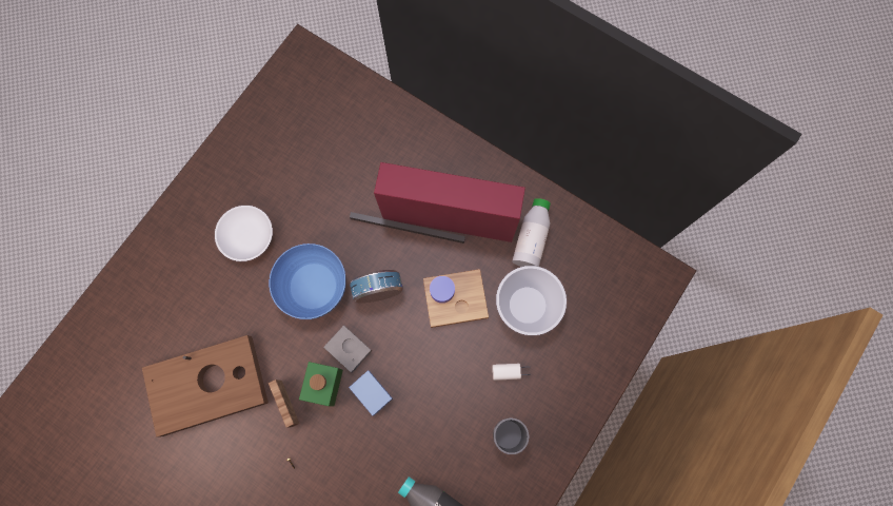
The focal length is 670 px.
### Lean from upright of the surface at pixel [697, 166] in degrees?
Approximately 0 degrees

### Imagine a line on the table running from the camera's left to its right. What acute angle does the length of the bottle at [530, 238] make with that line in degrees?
Approximately 74 degrees

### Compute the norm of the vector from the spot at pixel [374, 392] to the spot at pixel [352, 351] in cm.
Approximately 8.0 centimetres

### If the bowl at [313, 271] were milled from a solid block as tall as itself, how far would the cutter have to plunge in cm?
Approximately 4.8 centimetres

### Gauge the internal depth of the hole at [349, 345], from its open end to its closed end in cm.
Approximately 0.6 centimetres

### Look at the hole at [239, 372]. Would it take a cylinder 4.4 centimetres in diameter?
No

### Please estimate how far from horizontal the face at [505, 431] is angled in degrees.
Approximately 0 degrees

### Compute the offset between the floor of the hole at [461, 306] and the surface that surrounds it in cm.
Approximately 1.1 centimetres

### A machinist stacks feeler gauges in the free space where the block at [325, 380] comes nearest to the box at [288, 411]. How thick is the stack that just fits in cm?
Approximately 2.4 centimetres

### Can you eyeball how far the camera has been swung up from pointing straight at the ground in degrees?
Approximately 13 degrees

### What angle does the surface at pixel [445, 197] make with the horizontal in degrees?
Approximately 0 degrees

